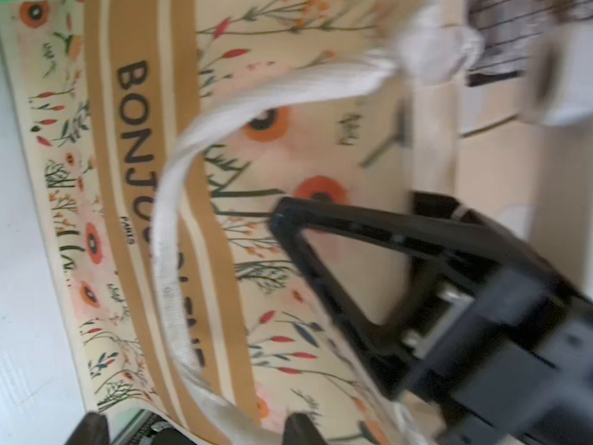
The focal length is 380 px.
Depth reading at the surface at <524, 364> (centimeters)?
14.4 cm
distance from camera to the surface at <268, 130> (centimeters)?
20.6 cm
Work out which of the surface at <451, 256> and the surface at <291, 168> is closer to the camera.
the surface at <451, 256>
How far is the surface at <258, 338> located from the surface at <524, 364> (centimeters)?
14.3 cm
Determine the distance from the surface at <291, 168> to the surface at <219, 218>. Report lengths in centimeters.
5.4 cm
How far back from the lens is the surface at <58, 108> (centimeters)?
27.4 cm
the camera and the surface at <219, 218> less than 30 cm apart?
yes
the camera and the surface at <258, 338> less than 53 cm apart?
yes
